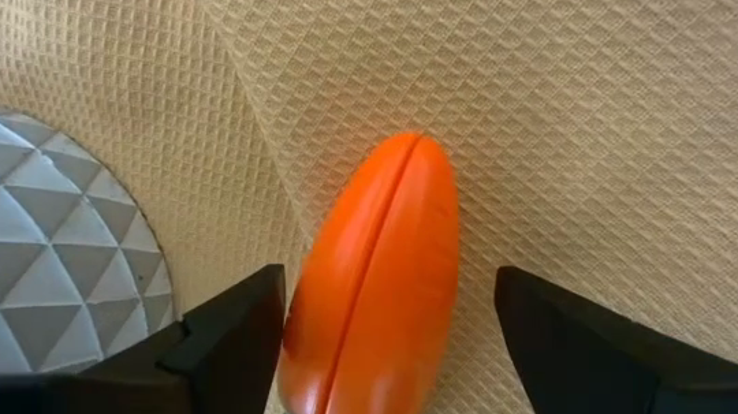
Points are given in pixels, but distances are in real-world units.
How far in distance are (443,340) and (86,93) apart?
12.6 centimetres

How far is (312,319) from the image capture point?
9.9 centimetres

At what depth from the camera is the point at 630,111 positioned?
3.93 inches

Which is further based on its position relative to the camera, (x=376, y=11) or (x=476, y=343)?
(x=476, y=343)

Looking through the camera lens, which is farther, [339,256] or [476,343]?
[476,343]

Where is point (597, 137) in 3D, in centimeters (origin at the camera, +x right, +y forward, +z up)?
(5.3, 10.4, 1.6)

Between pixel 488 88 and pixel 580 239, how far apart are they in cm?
4.4

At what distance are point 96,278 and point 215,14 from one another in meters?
0.072

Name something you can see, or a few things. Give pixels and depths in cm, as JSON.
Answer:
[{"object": "white plant pot", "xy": [22, 242], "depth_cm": 9.5}, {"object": "orange carrot", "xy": [376, 284], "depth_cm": 9.7}]

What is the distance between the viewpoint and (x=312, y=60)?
106 millimetres

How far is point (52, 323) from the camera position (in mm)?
94

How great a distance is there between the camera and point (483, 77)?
105 mm

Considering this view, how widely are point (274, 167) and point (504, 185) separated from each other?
0.211ft

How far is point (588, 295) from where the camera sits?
0.114 meters

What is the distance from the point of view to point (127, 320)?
0.371 feet

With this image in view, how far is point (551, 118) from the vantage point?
0.345ft

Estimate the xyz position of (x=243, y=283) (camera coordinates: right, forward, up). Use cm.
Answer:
(-2.6, 9.2, -1.6)
